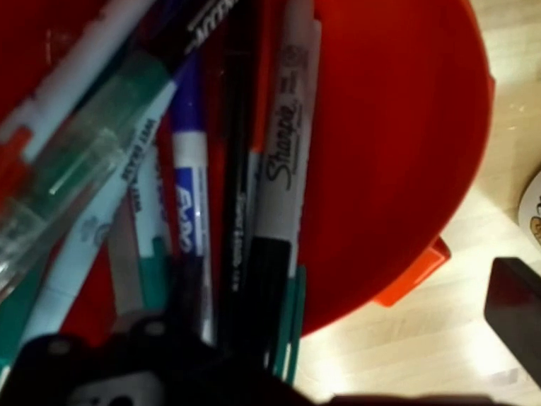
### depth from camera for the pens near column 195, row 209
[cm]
14.8cm

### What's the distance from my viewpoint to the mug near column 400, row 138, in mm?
164mm

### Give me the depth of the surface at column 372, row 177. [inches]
6.7in

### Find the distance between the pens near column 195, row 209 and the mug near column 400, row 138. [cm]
6.8cm

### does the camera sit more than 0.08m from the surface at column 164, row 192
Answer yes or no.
Yes

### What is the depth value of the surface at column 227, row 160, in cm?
15.3cm

